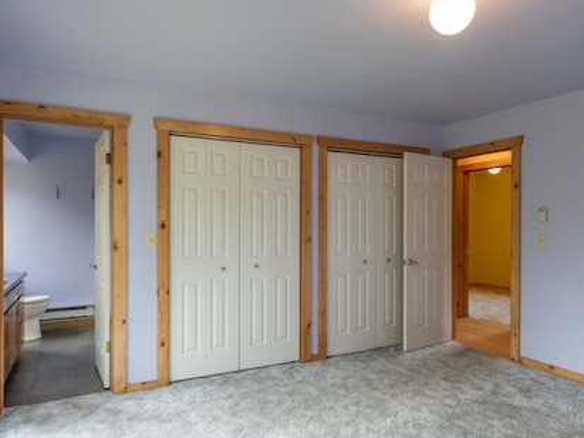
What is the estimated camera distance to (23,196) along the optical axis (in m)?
5.07

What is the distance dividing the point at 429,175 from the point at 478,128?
2.21 ft

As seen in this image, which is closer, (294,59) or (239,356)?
(294,59)

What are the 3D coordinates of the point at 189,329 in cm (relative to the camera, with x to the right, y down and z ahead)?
(-82, 89, 325)

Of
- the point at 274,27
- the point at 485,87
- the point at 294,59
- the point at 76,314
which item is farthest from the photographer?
the point at 76,314

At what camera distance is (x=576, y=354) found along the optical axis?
329 cm

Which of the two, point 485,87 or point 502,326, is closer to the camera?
point 485,87

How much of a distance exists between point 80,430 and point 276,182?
7.50ft

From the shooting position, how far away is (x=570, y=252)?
3362mm

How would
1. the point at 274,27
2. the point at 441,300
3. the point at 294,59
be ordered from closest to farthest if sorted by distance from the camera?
the point at 274,27 < the point at 294,59 < the point at 441,300

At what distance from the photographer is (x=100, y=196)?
11.1 feet

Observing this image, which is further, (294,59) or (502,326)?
(502,326)

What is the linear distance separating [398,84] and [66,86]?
2447 mm

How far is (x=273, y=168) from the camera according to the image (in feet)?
11.8

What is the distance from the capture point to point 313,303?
374cm

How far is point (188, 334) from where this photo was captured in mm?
3242

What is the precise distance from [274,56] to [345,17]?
631 mm

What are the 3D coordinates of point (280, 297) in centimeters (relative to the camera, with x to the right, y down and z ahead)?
(-10, 71, 361)

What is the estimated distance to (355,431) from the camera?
2.41 metres

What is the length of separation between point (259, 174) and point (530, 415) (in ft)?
8.71

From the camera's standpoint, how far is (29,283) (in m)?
4.99

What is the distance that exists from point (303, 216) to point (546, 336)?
93.4 inches

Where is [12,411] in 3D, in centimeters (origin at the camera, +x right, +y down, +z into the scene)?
(-186, 128, 267)
